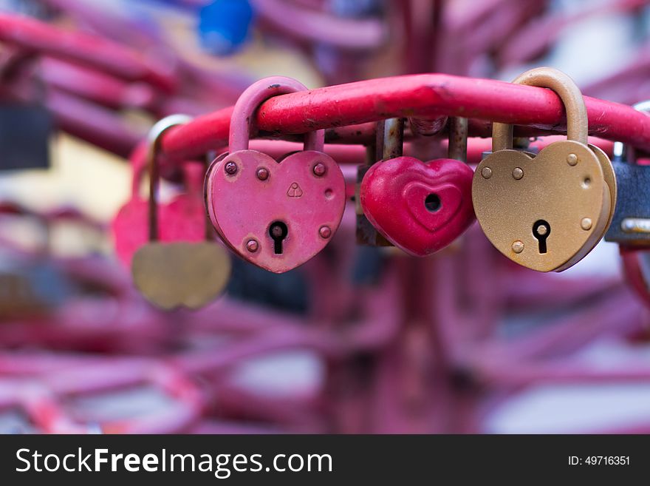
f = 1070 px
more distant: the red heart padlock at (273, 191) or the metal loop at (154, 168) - The metal loop
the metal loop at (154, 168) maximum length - 2.6 inches
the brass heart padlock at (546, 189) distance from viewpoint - 17.0 inches
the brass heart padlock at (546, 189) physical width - 2.3 inches
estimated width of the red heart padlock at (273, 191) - 2.3 inches
